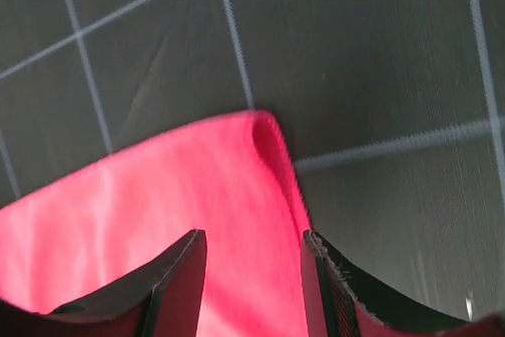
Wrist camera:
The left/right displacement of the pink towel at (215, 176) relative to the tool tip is 22 mm to the left.
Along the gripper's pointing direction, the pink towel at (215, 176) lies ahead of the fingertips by 66 mm.
